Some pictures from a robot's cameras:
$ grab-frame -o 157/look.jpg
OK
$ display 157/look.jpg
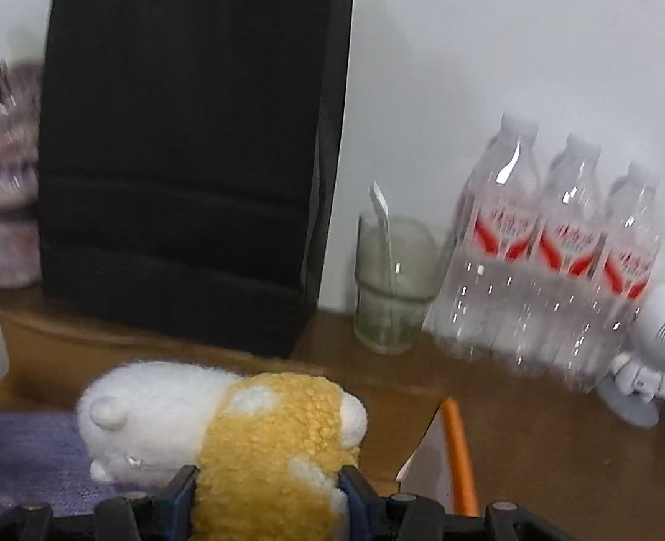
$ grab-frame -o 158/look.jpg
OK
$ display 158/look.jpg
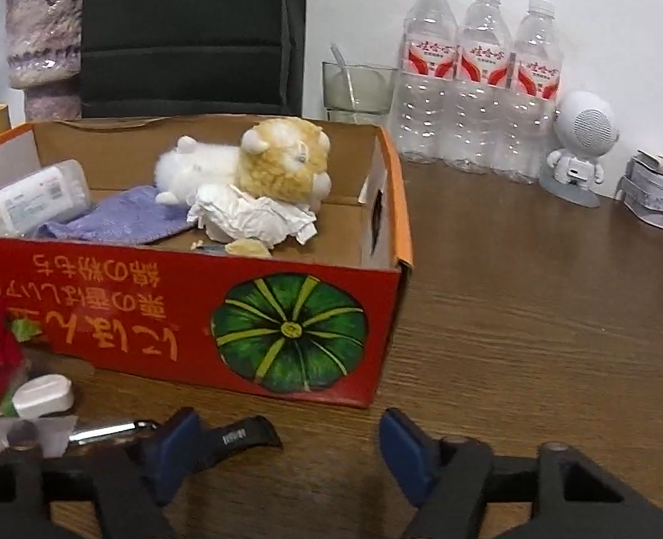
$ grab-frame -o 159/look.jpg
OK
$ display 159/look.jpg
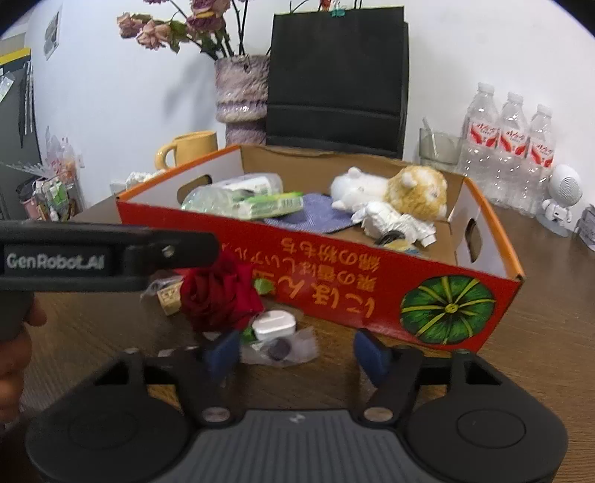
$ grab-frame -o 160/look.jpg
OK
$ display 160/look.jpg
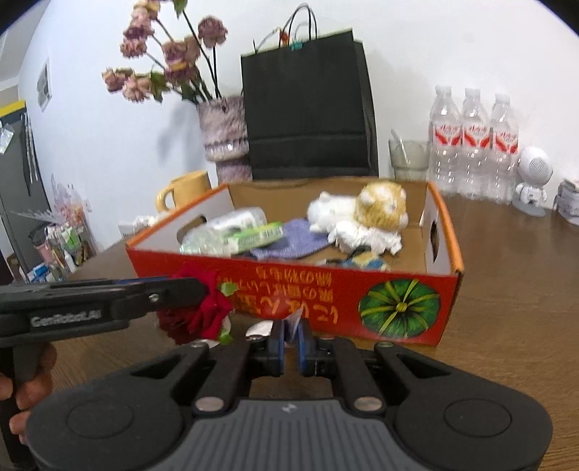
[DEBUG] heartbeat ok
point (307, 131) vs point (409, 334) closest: Point (409, 334).
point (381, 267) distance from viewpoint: 9.4 inches.
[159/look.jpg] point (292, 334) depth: 6.9 inches.
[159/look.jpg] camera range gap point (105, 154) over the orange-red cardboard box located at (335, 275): 31.9 inches.
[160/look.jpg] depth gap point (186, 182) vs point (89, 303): 17.7 inches.
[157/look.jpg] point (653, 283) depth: 15.1 inches.
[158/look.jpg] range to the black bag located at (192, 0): 16.1 inches.
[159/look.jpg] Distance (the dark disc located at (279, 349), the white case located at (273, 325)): 0.6 inches.
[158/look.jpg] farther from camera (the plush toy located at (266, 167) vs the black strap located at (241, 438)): The plush toy.
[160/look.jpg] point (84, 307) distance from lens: 3.4 inches.
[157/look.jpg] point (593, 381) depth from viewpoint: 16.3 inches.
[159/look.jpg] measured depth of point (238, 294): 6.6 inches.
